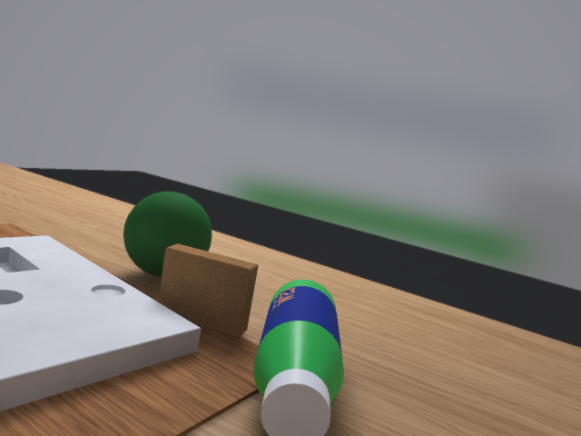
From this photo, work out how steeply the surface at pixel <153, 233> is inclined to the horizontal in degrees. approx. 77°
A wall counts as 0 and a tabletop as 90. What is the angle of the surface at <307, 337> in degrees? approx. 68°
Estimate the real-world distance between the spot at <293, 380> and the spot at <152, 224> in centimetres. approx. 21.2 centimeters
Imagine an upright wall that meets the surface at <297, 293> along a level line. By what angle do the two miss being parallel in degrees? approx. 73°
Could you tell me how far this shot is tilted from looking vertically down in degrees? approx. 80°
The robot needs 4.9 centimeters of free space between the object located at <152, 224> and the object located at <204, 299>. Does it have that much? no
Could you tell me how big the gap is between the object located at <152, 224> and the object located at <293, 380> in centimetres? approx. 9.4 centimeters
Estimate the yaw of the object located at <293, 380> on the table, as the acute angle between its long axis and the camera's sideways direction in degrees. approx. 87°
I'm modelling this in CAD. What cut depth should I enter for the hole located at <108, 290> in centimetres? approx. 0.3 centimeters
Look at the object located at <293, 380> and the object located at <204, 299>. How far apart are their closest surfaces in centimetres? approx. 1.3 centimeters
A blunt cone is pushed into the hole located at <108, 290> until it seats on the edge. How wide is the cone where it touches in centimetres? approx. 2.2 centimeters
